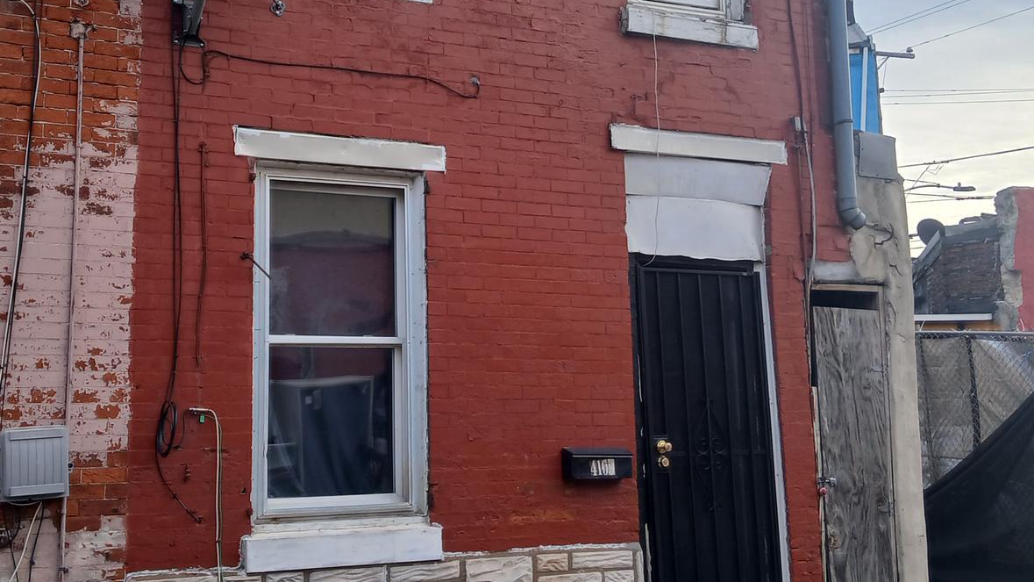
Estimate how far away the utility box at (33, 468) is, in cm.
567.6
